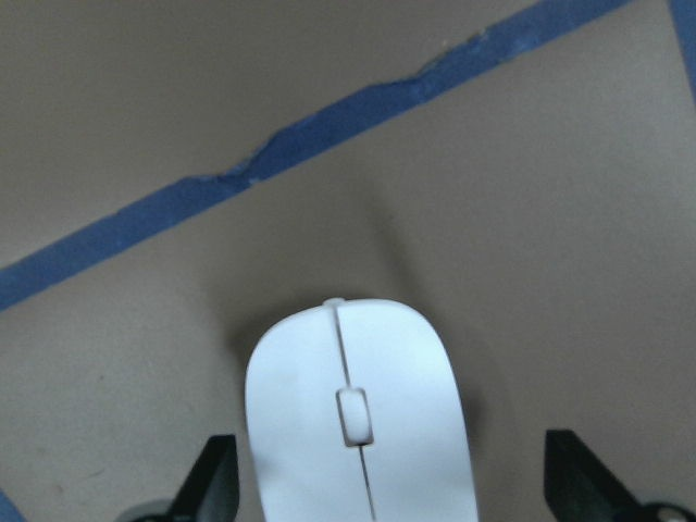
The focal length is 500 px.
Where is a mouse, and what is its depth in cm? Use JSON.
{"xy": [356, 426], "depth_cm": 13.0}
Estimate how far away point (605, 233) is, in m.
0.146
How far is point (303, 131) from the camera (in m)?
0.131
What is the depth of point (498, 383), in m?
0.155
